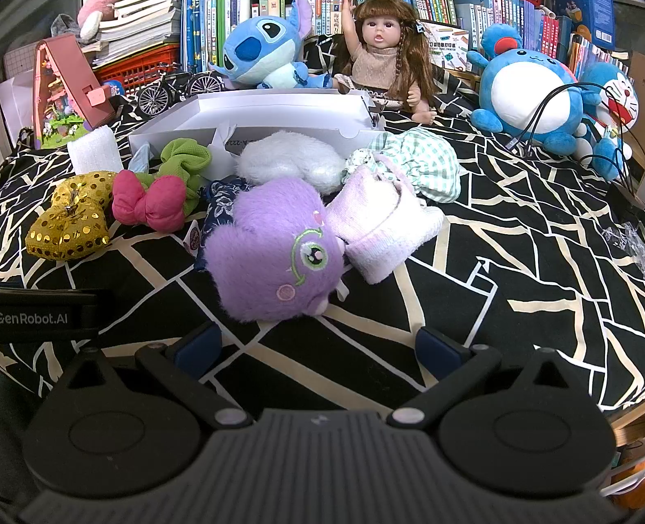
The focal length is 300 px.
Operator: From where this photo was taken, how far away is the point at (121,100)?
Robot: 0.484 m.
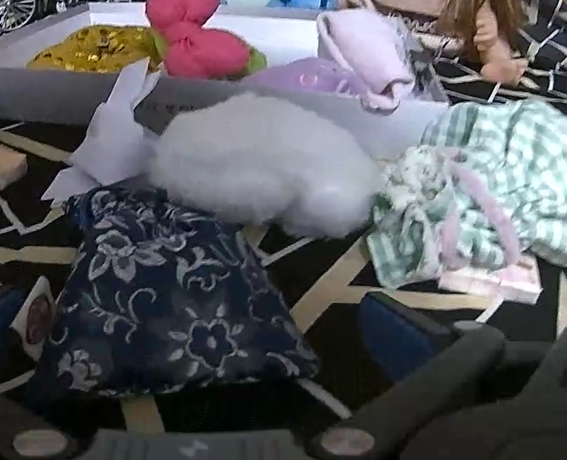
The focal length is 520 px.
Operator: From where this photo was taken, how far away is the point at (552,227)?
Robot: 0.173 m.
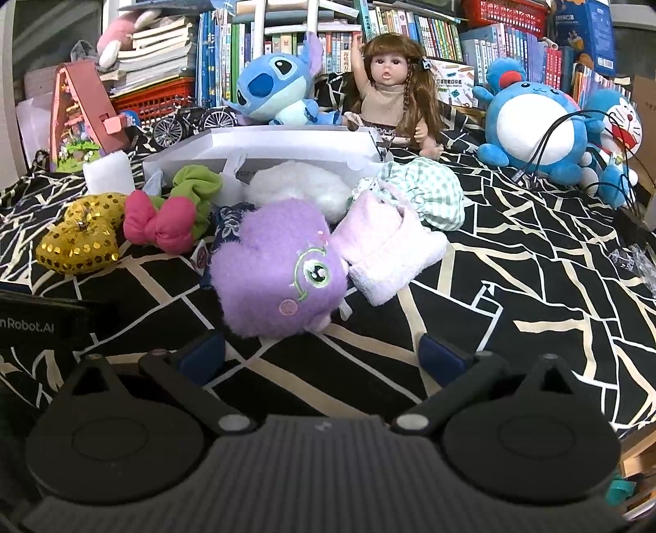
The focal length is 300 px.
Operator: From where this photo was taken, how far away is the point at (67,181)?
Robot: 0.409 m.
